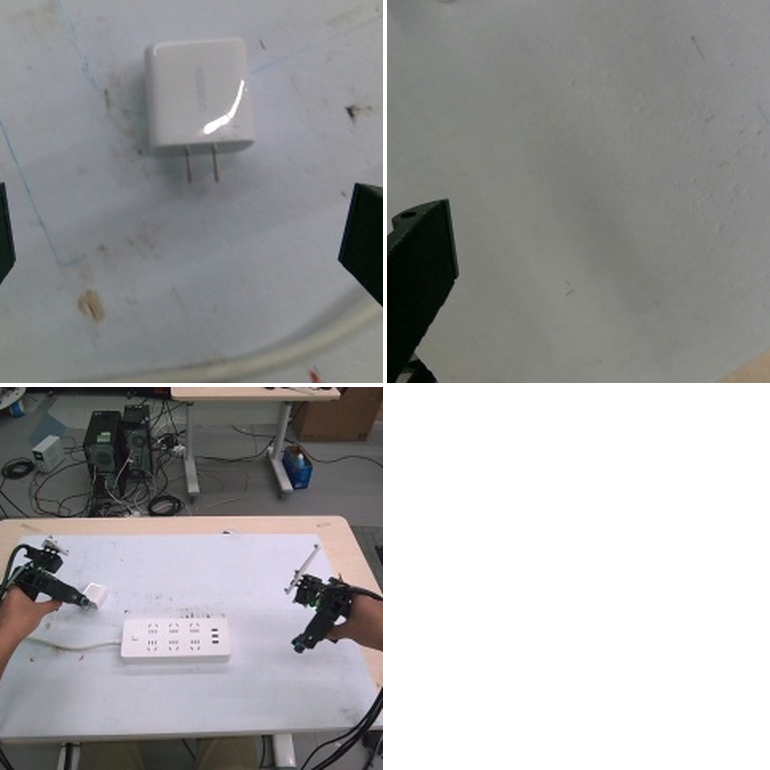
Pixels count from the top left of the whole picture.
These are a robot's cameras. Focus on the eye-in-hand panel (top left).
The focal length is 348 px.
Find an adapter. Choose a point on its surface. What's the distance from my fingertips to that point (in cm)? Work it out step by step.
Where the fingertips would meet: pixel (174, 214), depth ≈ 11.4 cm
Adapter: pixel (198, 96), depth ≈ 15.3 cm
Ahead = object depth - fingertip depth = 15.3 - 11.4 = 3.9 cm
Right of the fingertips ≈ 1.4 cm
Down from the fingertips ≈ -4.9 cm
Total distance = sqrt(ahead^2 + right^2 + down^2) = sqrt(3.9^2 + 1.4^2 + (-4.9)^2) = 6.4 cm
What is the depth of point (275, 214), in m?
0.175
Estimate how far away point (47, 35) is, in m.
0.188
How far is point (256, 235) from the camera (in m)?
0.174
